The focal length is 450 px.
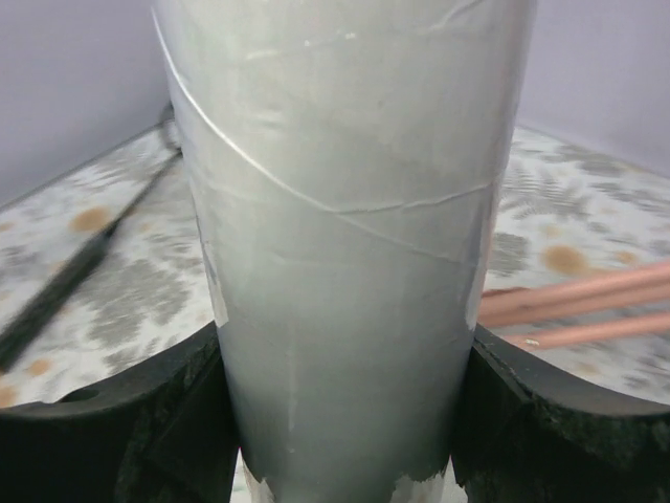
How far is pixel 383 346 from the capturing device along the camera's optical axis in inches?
3.09

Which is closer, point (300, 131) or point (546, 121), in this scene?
point (300, 131)

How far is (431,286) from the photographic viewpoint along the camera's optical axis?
0.076 meters

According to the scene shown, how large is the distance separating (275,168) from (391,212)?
0.059 ft

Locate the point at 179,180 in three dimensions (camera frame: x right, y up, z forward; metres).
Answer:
(-0.209, 0.095, 0.616)

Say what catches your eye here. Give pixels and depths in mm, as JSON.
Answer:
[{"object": "tube", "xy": [342, 189], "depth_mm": 65}]

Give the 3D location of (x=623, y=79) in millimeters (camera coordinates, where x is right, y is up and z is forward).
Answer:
(323, 193, 495)

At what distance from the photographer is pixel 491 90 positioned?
0.211 feet

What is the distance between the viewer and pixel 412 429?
9.2 centimetres

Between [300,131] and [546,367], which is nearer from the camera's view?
[300,131]

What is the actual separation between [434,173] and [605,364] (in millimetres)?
375

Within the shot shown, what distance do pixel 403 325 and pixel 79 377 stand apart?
440 mm

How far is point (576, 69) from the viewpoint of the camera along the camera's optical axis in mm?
527

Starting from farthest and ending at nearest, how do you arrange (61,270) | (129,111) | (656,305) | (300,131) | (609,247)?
1. (129,111)
2. (61,270)
3. (609,247)
4. (656,305)
5. (300,131)

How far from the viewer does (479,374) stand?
96 millimetres

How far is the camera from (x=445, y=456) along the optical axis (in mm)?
108

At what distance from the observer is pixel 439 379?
90 mm

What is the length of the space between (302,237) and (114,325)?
455 mm
